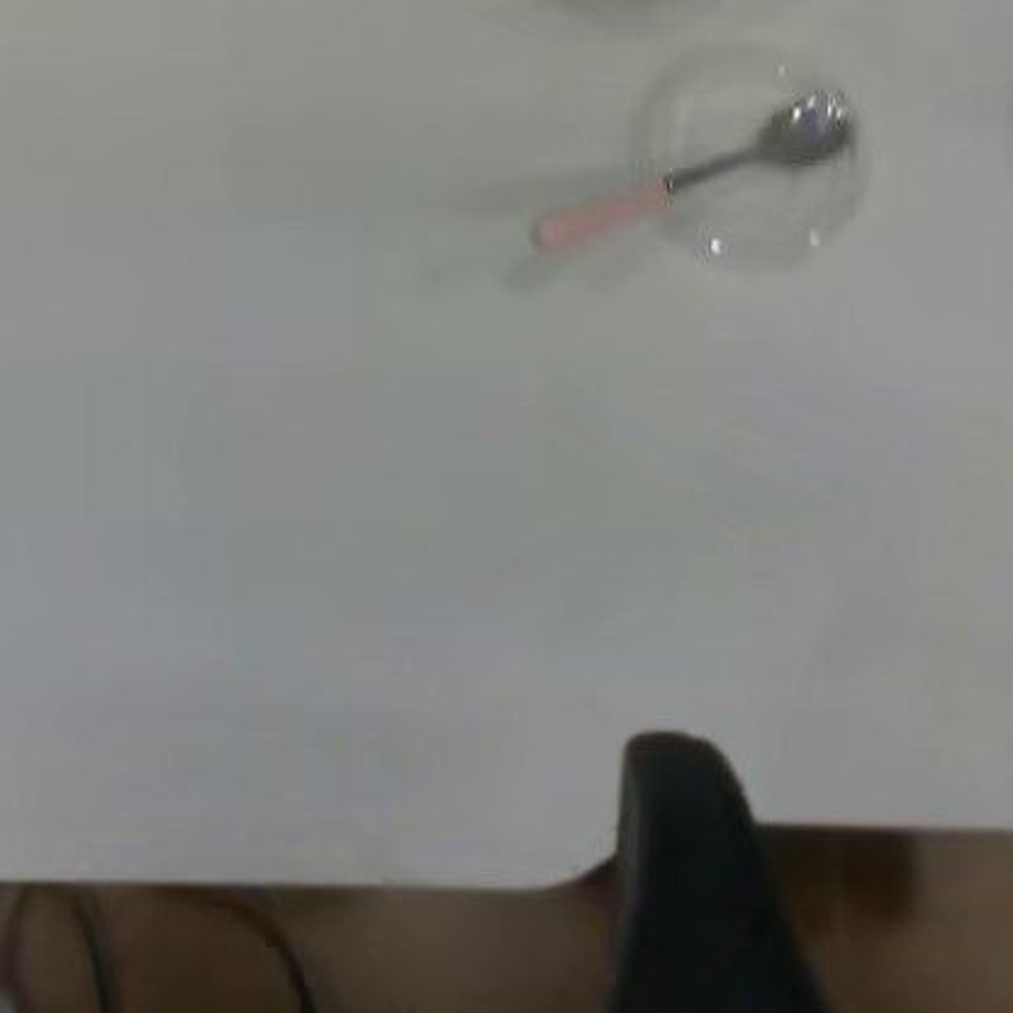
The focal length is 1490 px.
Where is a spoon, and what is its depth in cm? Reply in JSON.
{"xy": [807, 132], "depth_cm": 57.1}
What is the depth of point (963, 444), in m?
0.552
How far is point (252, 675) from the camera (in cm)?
52.4
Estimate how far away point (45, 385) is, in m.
0.543
